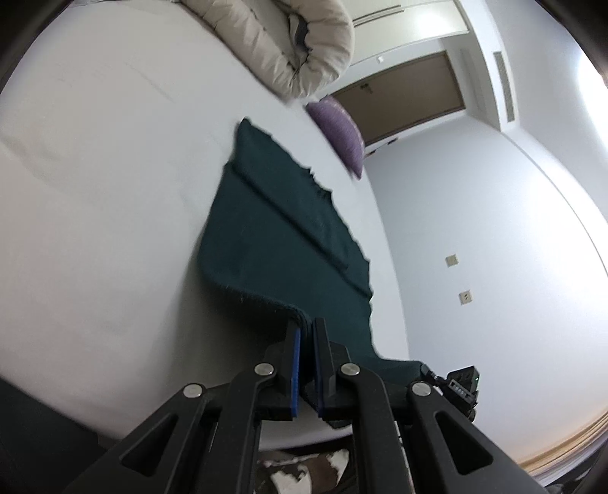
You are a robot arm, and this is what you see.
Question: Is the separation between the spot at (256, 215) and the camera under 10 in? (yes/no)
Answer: no

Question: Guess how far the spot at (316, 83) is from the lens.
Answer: roughly 21.5 in

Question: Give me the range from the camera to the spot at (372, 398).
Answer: roughly 2.5 in

